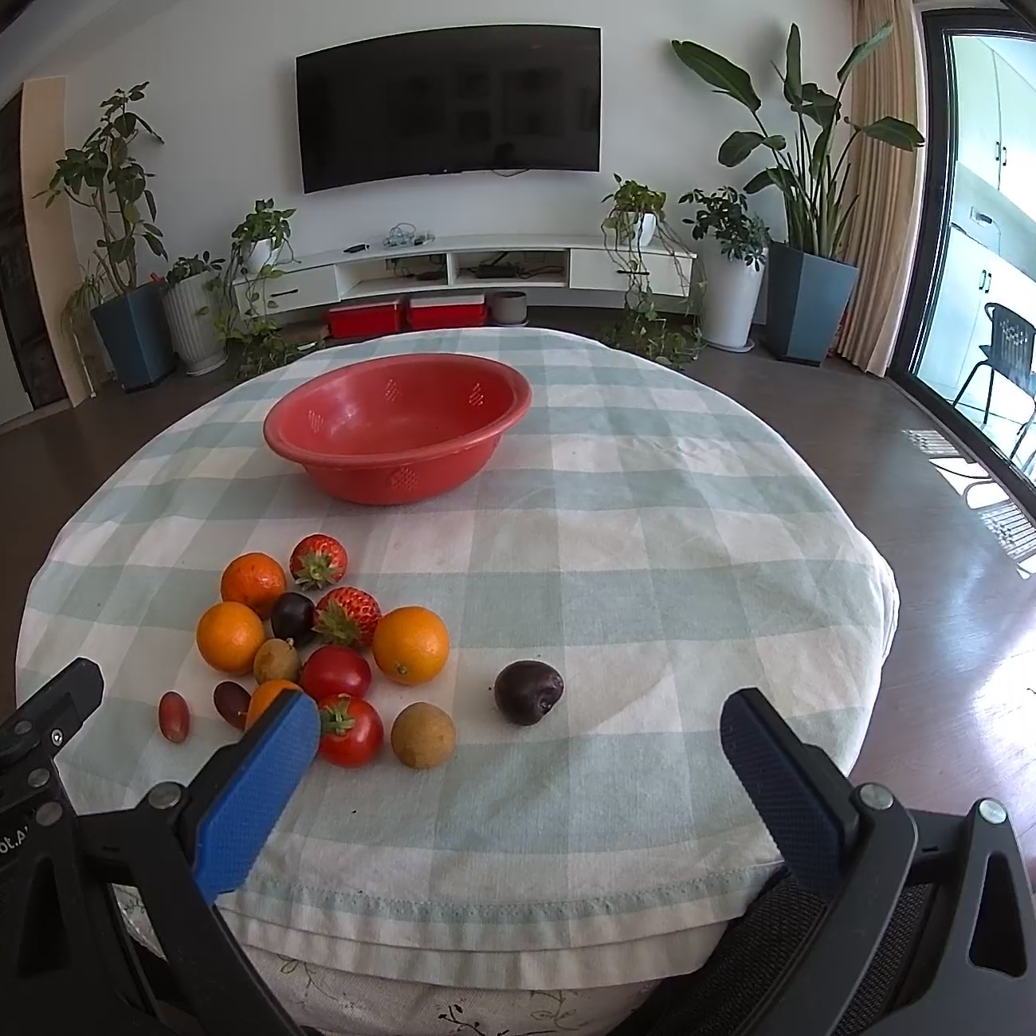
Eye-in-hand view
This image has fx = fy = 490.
**Suppose another picture is butted against this photo's right edge. Is the small red oval fruit at (173, 710) nearer that shared border than the opposite edge?**
no

**If the small red oval fruit at (173, 710) and the dark round fruit at (527, 688) swapped places, which way would the small red oval fruit at (173, 710) have to move across the image, left or right?**
right

**From the camera's view, is it untrue that the dark round fruit at (527, 688) is not to the left of the tomato at (350, 721)?**
no

